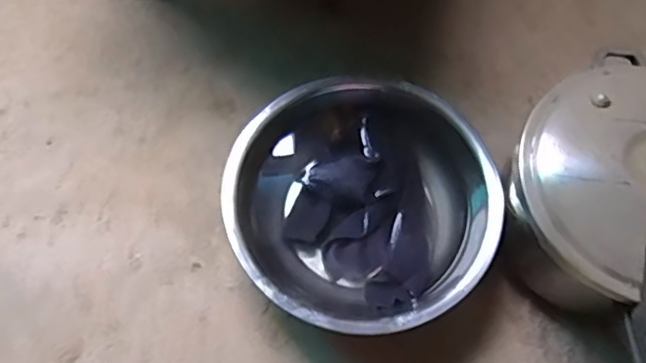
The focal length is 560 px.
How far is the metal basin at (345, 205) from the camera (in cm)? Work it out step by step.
Opposite edges: (221, 205), (505, 205)
Actual size ≈ 34.9 cm
Size in the image = 505 − 221 = 284 px
Depth = focal length × actual size ÷ size in the image = 560 × 34.9 ÷ 284 = 68.8 cm
